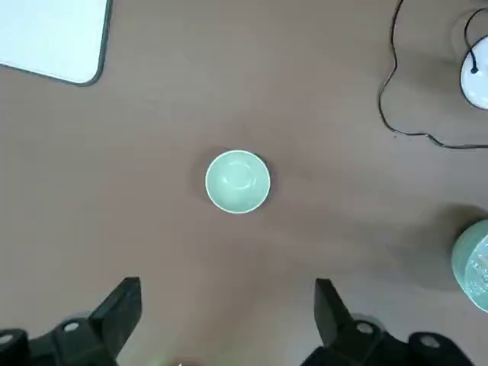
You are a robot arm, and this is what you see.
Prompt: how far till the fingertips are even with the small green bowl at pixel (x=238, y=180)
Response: The small green bowl at pixel (x=238, y=180) is 44.8cm ahead.

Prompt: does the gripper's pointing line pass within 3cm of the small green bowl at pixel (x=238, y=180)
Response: Yes.

